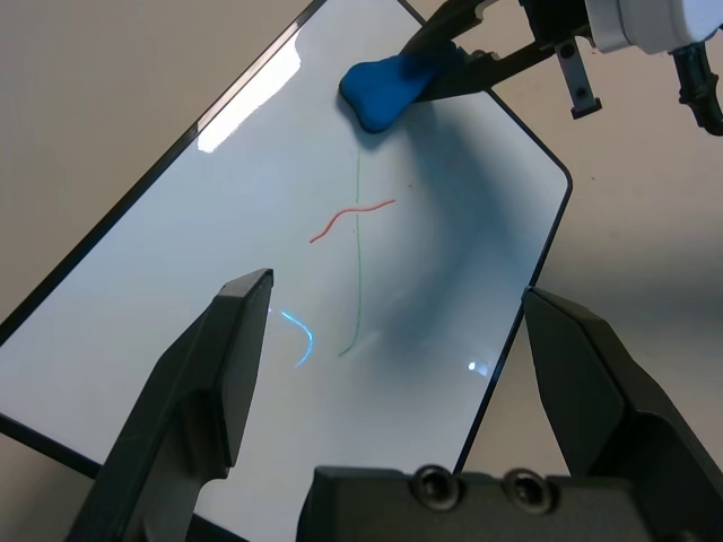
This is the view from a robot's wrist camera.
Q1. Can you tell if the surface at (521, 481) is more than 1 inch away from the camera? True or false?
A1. true

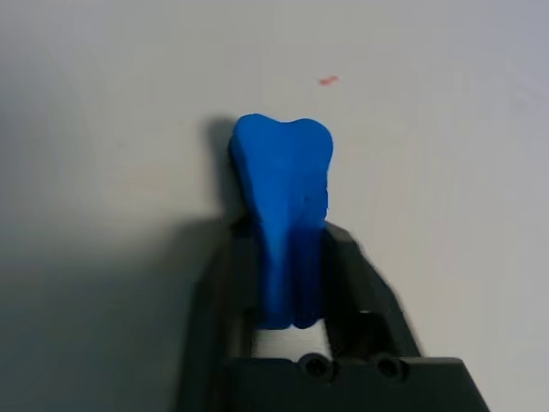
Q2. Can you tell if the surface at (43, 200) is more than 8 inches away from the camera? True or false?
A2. false

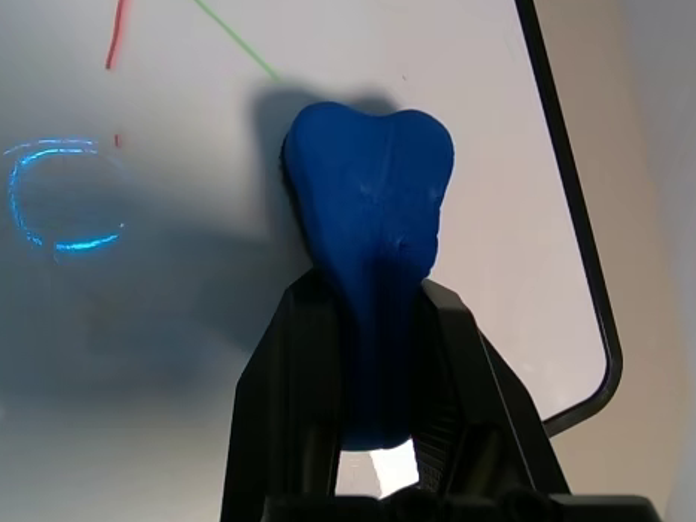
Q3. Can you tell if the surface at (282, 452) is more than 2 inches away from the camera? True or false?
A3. true

